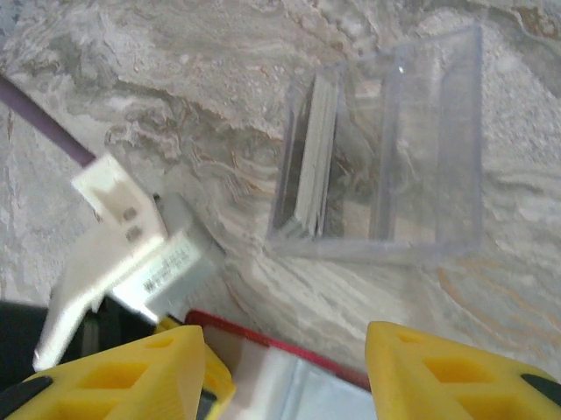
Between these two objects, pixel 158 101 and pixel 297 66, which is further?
pixel 158 101

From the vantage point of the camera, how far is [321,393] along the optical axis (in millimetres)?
191

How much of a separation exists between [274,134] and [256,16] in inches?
4.86

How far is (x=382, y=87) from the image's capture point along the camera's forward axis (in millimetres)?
233

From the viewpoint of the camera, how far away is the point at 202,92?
0.301 m

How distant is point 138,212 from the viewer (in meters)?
0.138

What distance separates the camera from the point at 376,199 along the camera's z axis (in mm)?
213

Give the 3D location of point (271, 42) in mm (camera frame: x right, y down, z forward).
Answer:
(-9, -141, 285)

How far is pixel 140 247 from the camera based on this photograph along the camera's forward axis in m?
0.120

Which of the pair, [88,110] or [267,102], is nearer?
[267,102]

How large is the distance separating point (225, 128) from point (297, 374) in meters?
0.190

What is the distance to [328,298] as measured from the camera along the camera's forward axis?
209 mm

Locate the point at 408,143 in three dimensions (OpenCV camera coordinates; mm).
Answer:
(80, -42, 215)

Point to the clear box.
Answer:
(421,149)

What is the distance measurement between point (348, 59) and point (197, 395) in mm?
238

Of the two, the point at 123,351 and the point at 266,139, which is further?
the point at 266,139

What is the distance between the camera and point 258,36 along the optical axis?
29.3 centimetres

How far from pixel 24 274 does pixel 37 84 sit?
0.244m
